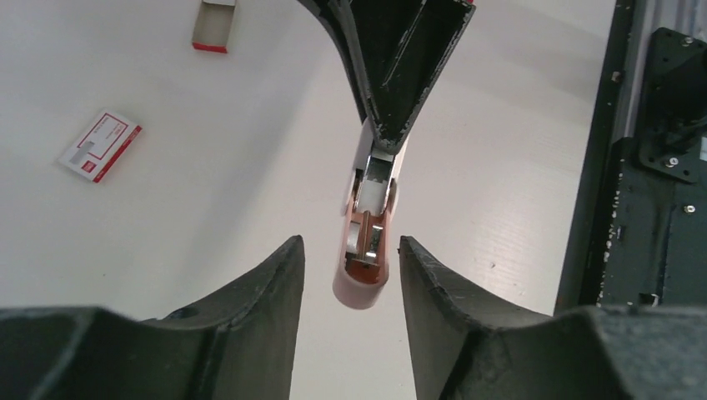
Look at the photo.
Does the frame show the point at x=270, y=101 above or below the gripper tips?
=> above
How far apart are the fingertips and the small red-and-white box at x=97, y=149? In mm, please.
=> 322 mm
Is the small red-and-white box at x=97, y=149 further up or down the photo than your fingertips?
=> up
